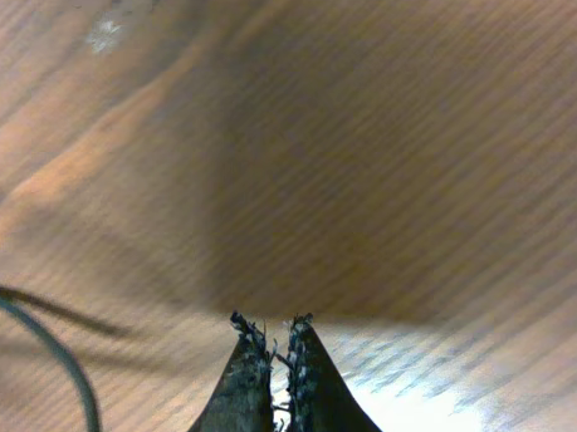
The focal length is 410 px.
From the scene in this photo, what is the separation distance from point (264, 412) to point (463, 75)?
0.129m

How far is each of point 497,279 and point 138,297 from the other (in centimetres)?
12.8

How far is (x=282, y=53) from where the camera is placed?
0.153m

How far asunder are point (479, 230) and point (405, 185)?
0.028m

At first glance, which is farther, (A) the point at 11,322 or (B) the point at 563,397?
(A) the point at 11,322

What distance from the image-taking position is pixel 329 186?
14.7cm

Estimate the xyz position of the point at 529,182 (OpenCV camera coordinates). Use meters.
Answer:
(0.080, -0.011, 0.138)

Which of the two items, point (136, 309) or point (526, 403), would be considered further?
point (136, 309)

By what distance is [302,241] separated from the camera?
0.147m

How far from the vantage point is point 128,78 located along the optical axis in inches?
6.36

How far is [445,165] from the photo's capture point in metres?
0.142

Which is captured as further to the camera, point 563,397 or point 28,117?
point 28,117

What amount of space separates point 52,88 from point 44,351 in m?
0.109

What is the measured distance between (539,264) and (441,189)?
39 mm

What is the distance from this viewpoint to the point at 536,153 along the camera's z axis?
0.138 meters

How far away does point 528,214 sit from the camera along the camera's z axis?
13.7cm

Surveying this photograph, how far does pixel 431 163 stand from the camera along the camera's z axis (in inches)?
5.62

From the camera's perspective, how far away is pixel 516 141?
0.457 feet

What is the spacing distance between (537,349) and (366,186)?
0.076 m

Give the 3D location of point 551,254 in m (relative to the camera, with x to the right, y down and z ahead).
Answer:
(0.085, 0.012, 0.136)

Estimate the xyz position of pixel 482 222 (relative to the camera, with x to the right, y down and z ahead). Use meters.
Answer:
(0.065, 0.002, 0.139)
